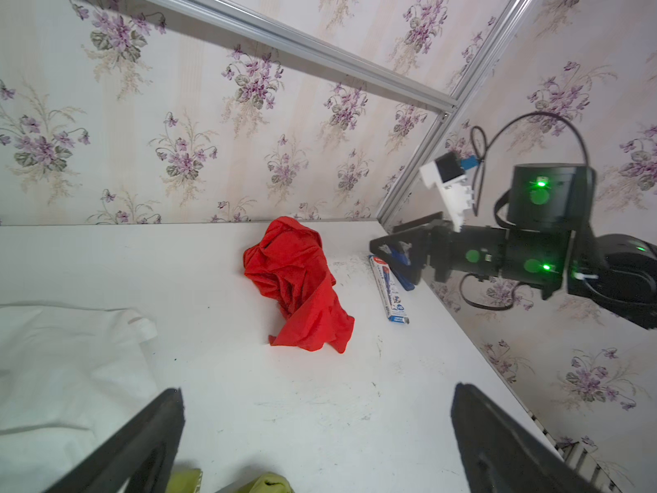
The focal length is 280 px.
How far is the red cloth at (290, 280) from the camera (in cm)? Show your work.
True size ≈ 24.6 cm
Edge pixels: (268, 226), (319, 349)
Size in the image = √((319 - 268)² + (349 - 226)²) = 133 px
Depth = focal length · true size / size in the image = 280 · 24.6 / 133 = 51.8 cm
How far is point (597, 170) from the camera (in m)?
0.584
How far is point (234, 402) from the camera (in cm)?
41.2
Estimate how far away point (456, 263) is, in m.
0.341
